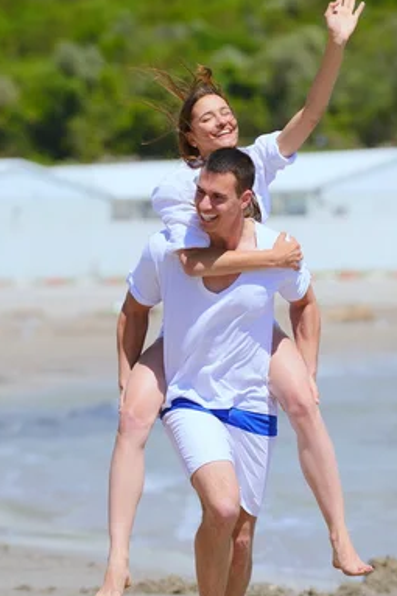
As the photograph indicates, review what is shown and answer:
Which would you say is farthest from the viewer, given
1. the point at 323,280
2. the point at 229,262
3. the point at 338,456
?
the point at 323,280

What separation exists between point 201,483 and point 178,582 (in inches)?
233

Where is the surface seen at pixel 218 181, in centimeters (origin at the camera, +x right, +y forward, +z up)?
(6, 1017, 34)

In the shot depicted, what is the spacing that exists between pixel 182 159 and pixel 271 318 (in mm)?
738

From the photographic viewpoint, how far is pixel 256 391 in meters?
10.4

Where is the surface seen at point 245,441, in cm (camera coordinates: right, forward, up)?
(14, 1040, -42)

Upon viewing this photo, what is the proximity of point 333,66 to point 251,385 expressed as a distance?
41.5 inches

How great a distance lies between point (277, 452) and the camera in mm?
27751

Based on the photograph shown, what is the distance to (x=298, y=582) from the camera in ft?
55.1

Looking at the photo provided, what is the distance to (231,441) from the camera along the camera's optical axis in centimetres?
1036

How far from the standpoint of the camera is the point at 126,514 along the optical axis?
1048 centimetres

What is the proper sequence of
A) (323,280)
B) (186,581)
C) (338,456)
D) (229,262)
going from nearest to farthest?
(229,262), (186,581), (338,456), (323,280)

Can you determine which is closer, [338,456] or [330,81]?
[330,81]

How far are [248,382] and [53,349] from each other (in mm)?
40598

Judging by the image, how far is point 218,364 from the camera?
10.2m

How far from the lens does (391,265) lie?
261ft

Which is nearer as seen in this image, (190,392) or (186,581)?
(190,392)

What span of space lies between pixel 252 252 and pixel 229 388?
42 centimetres

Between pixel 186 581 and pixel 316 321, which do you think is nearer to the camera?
pixel 316 321

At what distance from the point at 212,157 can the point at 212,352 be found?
0.57 metres

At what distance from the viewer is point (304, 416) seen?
1055cm

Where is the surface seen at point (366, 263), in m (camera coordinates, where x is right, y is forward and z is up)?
(3.79, 79.21, 0.77)

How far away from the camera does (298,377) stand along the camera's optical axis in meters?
10.5
